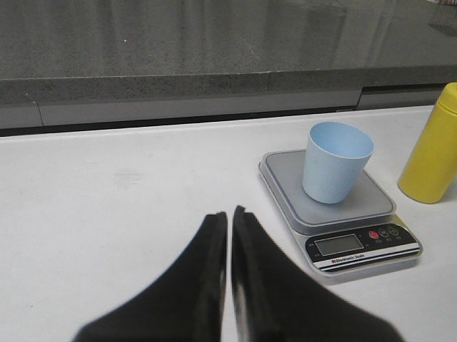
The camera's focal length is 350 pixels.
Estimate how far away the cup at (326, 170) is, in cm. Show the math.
Real span ≈ 10.3 cm
Edge pixels: (312, 198), (350, 124)
Span in the image = sqrt((350 - 312)^2 + (198 - 124)^2) = 83 px
Distance from the camera = focal length * real span / span in the image = 350 * 10.3 / 83 = 43.4 cm
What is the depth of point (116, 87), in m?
0.550
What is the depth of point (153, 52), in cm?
63.5
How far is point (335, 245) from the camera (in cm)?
40.8
